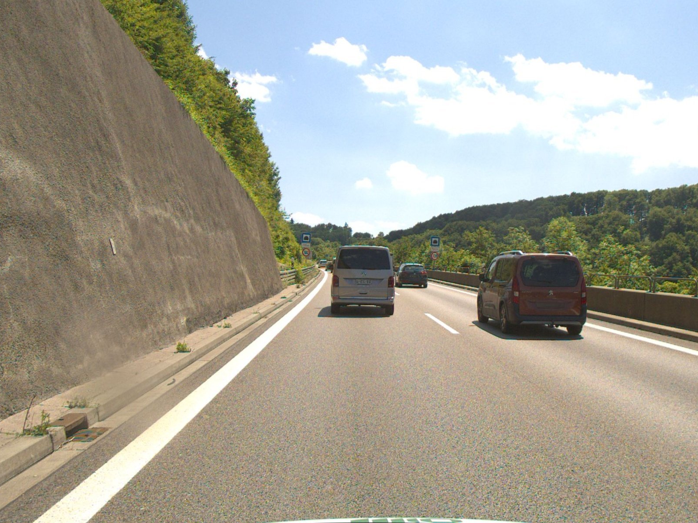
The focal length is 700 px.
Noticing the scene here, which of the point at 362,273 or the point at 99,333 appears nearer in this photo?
the point at 99,333

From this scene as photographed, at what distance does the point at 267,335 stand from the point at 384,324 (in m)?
3.82

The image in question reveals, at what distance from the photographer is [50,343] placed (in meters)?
7.30

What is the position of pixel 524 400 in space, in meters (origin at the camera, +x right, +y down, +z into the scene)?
(1.97, 1.49, 7.86)

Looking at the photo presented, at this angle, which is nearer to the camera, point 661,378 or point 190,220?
point 661,378

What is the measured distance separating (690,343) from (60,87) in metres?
12.2

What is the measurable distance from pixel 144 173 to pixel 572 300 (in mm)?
8955

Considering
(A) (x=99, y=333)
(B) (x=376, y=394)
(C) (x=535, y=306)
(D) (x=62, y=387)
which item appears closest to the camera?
(D) (x=62, y=387)

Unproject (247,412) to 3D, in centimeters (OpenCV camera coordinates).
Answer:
(-101, 144, 704)

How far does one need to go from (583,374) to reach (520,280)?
17.0 ft

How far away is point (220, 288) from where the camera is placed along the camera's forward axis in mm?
16971

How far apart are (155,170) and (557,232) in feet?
137

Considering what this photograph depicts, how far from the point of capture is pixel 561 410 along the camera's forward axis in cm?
732

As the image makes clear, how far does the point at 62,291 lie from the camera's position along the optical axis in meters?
7.87

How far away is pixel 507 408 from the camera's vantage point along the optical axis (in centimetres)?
747

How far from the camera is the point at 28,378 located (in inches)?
259

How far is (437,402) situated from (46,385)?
4.00 metres

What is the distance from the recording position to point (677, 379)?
383 inches

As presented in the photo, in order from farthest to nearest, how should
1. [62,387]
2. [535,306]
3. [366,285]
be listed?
[366,285]
[535,306]
[62,387]

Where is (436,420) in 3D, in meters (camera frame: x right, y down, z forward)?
(0.84, 1.46, 6.76)

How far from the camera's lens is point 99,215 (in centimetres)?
972

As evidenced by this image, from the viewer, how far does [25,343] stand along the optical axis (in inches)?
265

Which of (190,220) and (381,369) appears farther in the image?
(190,220)
